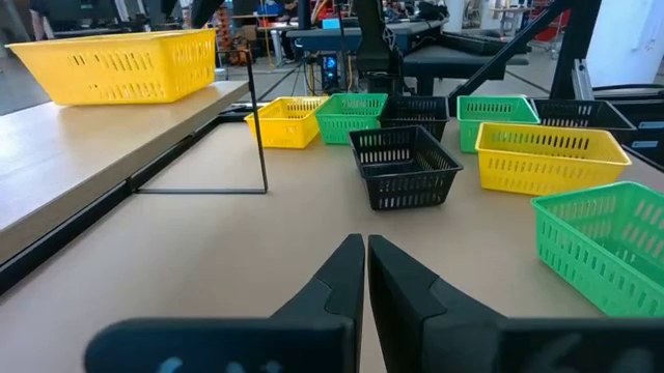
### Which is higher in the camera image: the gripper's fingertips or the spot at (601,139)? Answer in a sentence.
In the camera image, the spot at (601,139) appears higher than the gripper's fingertips.

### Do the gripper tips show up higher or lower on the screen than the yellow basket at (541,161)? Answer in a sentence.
The gripper tips are lower in the picture.

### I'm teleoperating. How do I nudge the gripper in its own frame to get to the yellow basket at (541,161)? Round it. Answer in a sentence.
The fingertips will meet the yellow basket at (541,161) after a gripper-frame move of 22 centimetres right, 4 centimetres down and 27 centimetres forward.

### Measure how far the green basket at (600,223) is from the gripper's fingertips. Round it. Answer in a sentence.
Measured from the fingertips, the green basket at (600,223) is 32 centimetres away.

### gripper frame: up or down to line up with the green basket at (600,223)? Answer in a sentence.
For pointing at the green basket at (600,223), the required vertical shift in the tool frame is down.

